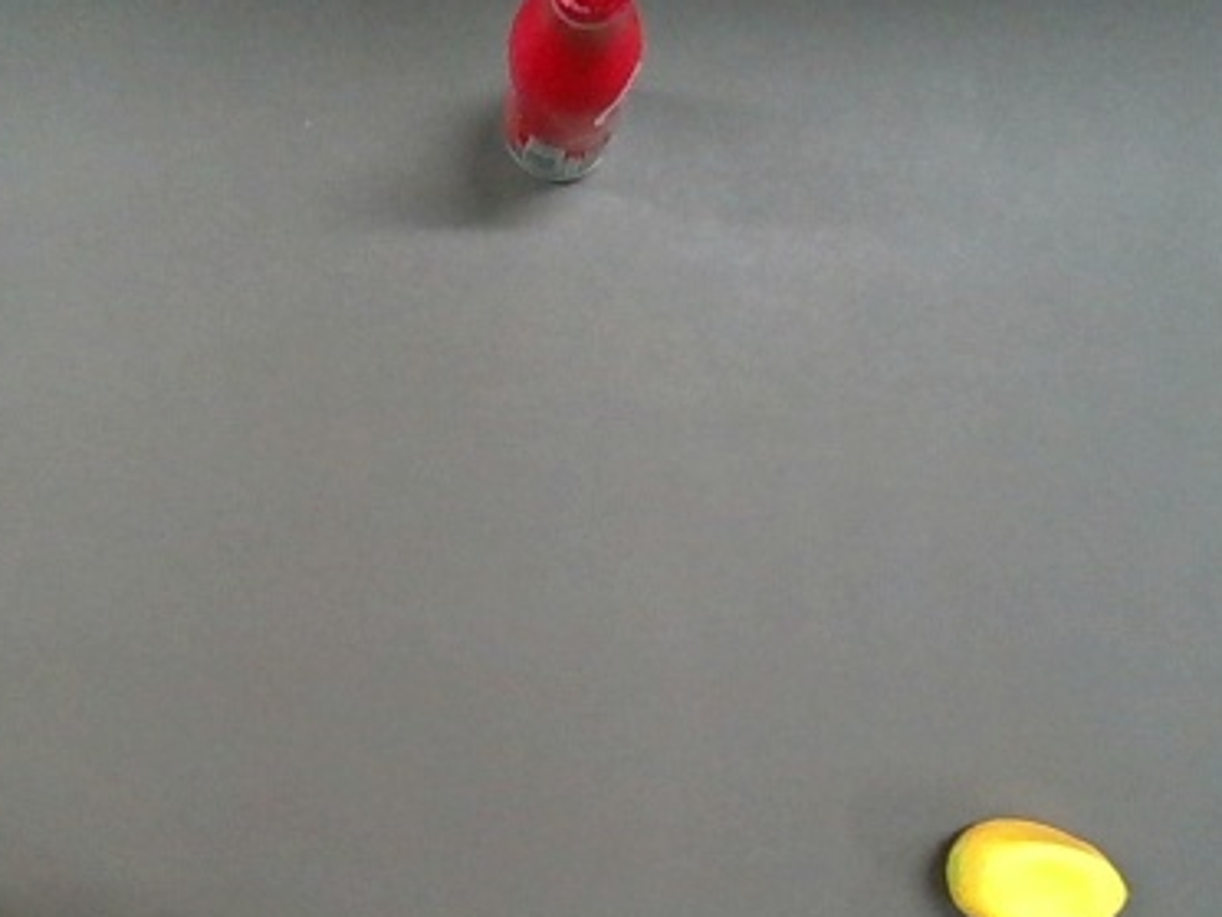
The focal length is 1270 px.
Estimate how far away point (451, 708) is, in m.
0.628
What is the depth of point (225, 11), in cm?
59.4
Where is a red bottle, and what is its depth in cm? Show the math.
Location: (576, 50)
Edge pixels: (510, 47), (641, 54)
Size in the image = √((641 - 510)² + (54 - 47)²) = 131 px
True size ≈ 5.1 cm
Distance = focal length × true size / size in the image = 1270 × 5.1 / 131 = 49.4 cm
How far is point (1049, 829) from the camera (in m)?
0.621
